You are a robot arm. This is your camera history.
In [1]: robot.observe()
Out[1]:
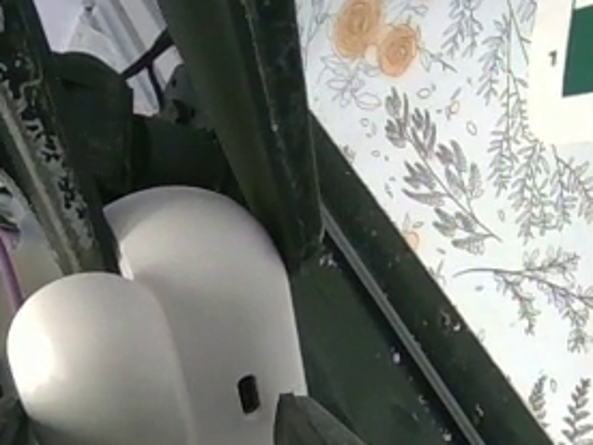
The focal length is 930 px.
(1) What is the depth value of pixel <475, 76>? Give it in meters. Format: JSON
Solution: {"result_m": 0.46}
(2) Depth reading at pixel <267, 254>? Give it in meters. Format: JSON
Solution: {"result_m": 0.14}
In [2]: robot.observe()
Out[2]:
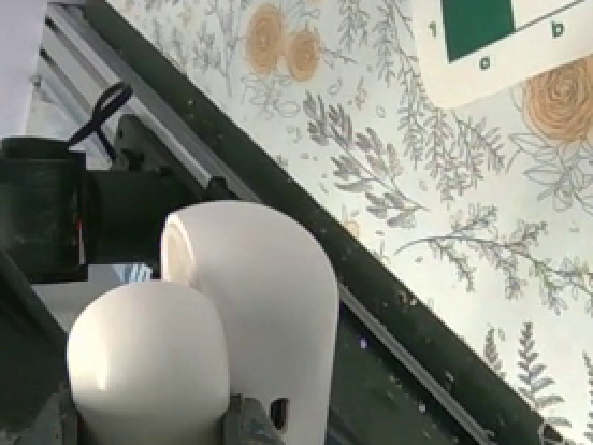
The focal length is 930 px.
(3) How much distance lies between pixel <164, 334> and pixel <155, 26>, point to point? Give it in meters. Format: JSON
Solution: {"result_m": 0.57}
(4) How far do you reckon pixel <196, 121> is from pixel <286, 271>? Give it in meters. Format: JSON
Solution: {"result_m": 0.48}
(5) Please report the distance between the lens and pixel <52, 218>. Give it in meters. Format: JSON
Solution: {"result_m": 0.53}
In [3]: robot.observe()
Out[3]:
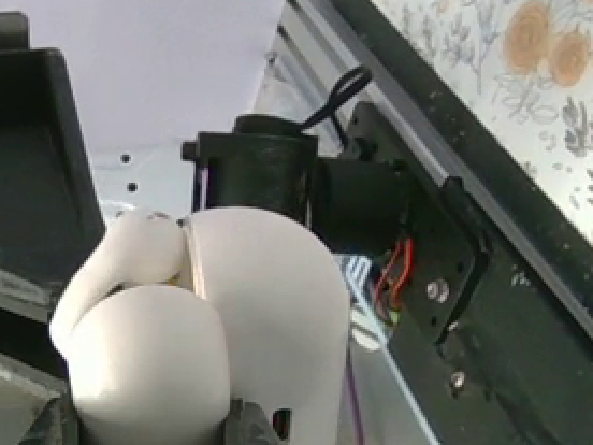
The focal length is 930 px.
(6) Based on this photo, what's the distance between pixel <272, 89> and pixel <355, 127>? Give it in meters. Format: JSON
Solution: {"result_m": 0.21}
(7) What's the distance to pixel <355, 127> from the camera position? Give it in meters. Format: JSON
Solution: {"result_m": 0.69}
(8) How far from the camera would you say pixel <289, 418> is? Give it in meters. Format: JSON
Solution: {"result_m": 0.16}
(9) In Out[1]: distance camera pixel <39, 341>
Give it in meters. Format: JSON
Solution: {"result_m": 0.13}
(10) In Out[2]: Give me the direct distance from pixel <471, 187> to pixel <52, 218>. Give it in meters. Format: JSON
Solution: {"result_m": 0.25}
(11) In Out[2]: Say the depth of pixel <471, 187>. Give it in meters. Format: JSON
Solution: {"result_m": 0.42}
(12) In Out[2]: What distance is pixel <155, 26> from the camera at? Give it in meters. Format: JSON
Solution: {"result_m": 0.66}
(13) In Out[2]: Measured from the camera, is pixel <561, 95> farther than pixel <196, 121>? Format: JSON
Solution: {"result": false}
